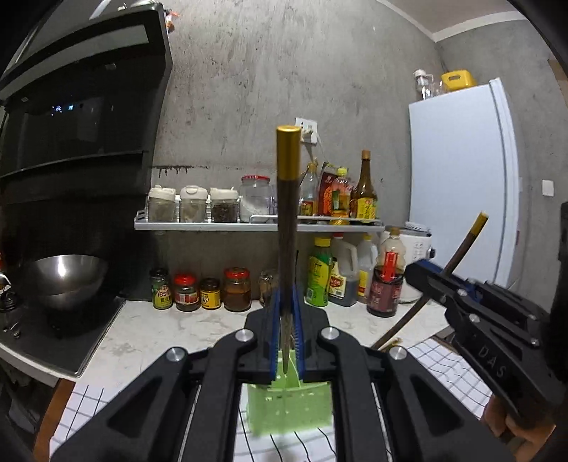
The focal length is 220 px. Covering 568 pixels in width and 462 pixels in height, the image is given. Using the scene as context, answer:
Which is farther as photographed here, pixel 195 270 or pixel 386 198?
pixel 386 198

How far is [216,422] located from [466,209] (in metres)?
0.934

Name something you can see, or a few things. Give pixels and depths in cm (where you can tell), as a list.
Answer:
- white counter [160,331]: 49.6 cm
- white fridge [462,185]: 62.5 cm
- green utensil basket [289,409]: 23.4 cm
- wok [64,277]
- gold cap [288,155]
- checked cloth [444,366]: 35.9 cm

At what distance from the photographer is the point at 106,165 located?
48.5 cm

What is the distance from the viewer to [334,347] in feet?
0.236

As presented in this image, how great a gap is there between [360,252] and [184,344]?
65.8 centimetres

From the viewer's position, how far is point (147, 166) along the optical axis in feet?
1.776

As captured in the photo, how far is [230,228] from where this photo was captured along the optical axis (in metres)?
0.562

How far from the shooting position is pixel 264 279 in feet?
2.252

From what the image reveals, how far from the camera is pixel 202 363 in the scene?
0.222ft

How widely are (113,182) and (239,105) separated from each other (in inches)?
18.91

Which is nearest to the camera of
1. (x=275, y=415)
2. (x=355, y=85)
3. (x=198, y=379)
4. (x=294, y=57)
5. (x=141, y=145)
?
(x=198, y=379)

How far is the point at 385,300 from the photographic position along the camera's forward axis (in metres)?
0.640

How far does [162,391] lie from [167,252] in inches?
26.80

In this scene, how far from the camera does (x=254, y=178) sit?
0.597 metres

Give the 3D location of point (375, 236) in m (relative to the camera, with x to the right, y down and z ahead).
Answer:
(0.353, -0.014, 0.787)

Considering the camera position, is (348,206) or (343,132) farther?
(343,132)

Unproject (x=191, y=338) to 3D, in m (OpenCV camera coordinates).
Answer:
(-0.239, 0.257, 0.493)
